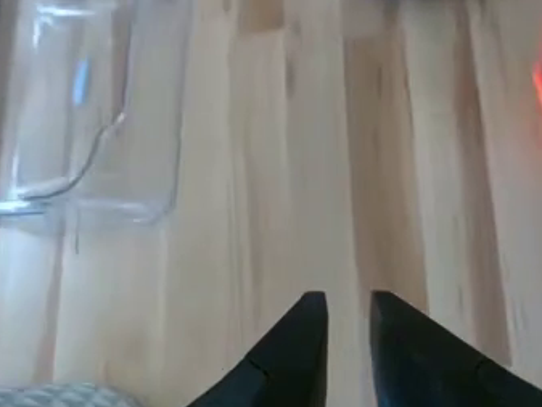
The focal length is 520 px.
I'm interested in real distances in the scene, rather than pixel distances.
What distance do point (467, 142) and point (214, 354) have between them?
21.6 centimetres

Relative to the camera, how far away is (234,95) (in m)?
0.397

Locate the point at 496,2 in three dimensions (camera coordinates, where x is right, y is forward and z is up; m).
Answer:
(0.154, 0.352, 0.138)

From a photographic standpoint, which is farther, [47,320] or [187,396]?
[47,320]

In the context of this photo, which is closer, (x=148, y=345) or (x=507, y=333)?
(x=507, y=333)

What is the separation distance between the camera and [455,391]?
0.063m

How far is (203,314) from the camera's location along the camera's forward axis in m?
0.356

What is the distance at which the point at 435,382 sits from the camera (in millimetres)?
66

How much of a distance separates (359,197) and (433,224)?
5.1cm

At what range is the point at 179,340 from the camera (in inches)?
14.04

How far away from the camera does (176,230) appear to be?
38.1 centimetres

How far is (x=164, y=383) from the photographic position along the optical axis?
351mm

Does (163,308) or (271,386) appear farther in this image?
(163,308)

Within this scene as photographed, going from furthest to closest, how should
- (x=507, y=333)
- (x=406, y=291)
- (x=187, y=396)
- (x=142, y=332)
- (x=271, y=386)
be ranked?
(x=142, y=332), (x=187, y=396), (x=406, y=291), (x=507, y=333), (x=271, y=386)

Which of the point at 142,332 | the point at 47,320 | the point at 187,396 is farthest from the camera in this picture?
the point at 47,320

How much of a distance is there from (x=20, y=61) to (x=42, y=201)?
138 millimetres

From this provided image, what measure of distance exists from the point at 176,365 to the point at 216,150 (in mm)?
155

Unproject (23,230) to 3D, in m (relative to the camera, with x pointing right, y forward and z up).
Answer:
(-0.196, 0.424, -0.022)

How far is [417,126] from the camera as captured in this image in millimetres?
345

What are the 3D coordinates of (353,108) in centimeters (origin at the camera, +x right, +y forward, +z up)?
(5.7, 36.3, 6.6)

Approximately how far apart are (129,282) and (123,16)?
22.7cm

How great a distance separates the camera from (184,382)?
0.347 m

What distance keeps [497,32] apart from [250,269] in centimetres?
23.1
